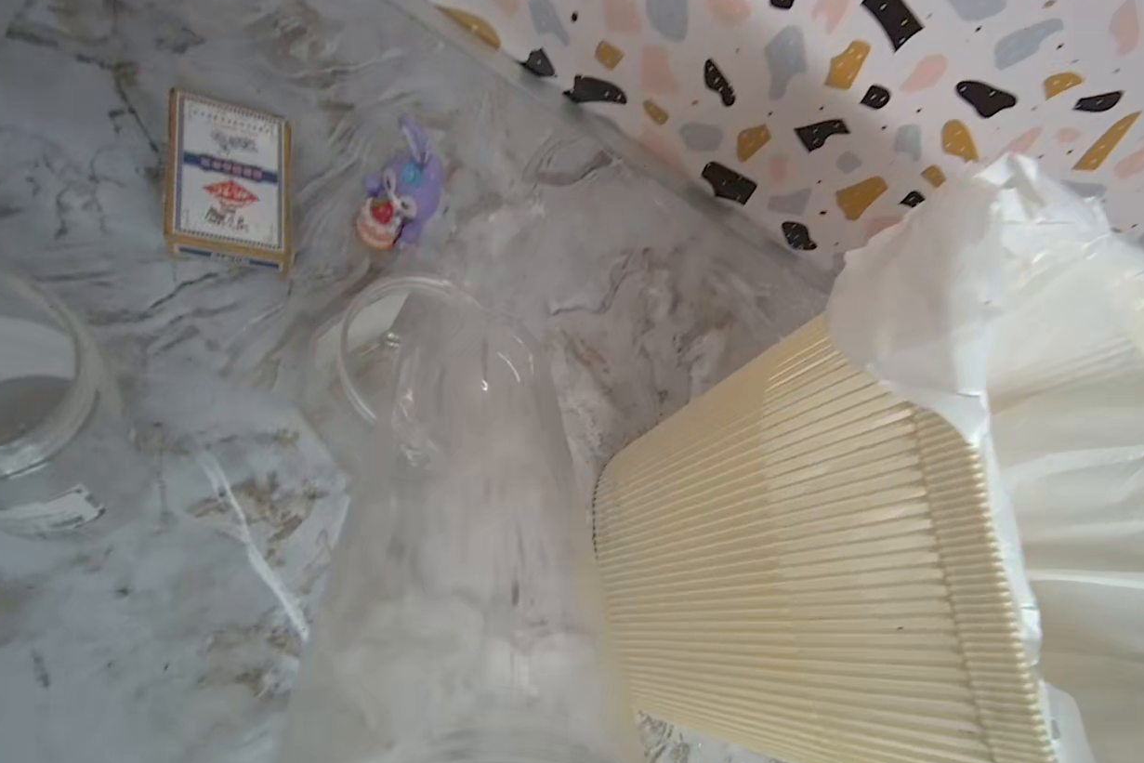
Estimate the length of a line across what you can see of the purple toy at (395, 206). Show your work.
Physical size ~ 7.4 cm
Edges: (371, 248), (431, 149)
Size in pixels = sqrt((431 - 371)**2 + (248 - 149)**2) = 116 px
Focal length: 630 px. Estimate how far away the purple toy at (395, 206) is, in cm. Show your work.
Distance from the camera = focal length * physical size / size in pixels = 630 * 7.4 / 116 = 40.2 cm
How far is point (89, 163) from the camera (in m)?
0.340
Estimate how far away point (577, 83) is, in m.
0.514
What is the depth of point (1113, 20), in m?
0.431
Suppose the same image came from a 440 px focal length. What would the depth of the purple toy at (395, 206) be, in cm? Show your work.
Distance from the camera = focal length * physical size / size in pixels = 440 * 7.4 / 116 = 28.1 cm
